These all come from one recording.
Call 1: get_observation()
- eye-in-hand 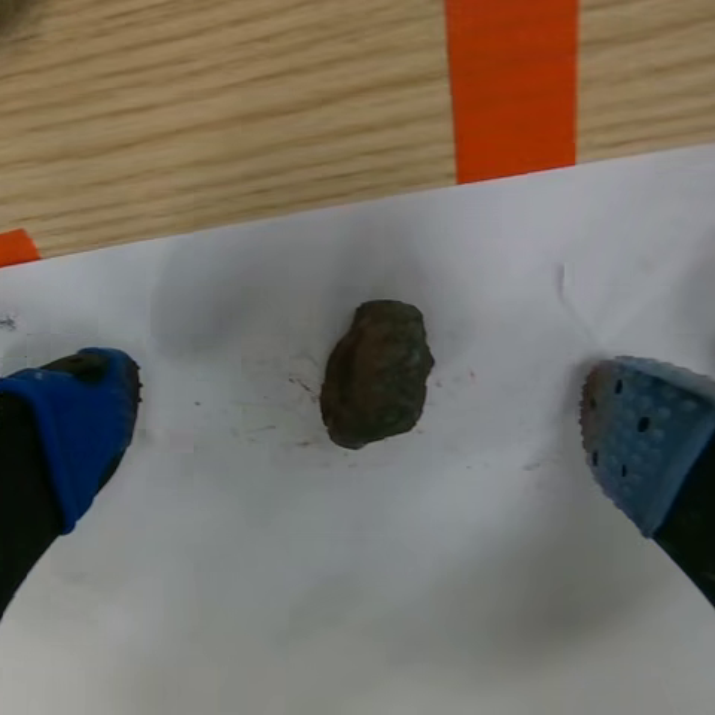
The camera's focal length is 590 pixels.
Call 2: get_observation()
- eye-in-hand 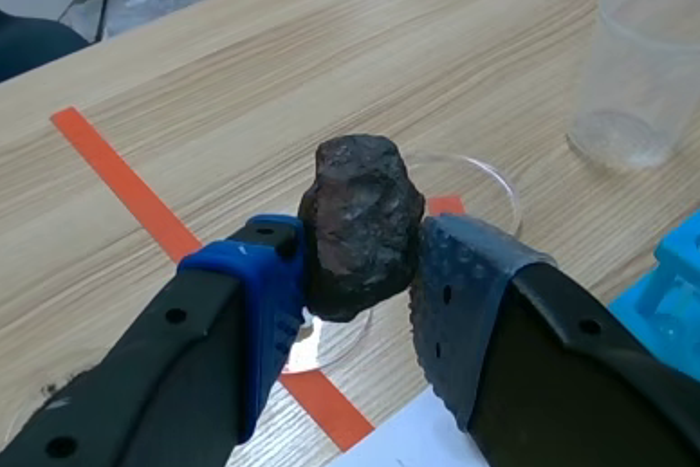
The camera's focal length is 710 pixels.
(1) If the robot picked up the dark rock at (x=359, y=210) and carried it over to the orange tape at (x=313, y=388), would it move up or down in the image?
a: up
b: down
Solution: b
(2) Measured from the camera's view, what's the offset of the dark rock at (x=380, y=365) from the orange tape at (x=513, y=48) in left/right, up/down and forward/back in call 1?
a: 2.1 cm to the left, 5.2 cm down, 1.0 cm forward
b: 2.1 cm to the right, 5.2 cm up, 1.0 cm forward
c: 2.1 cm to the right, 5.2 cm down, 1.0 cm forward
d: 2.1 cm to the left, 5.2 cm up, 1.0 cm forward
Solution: a
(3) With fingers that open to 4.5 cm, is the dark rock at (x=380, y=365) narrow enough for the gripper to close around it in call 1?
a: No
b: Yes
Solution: b
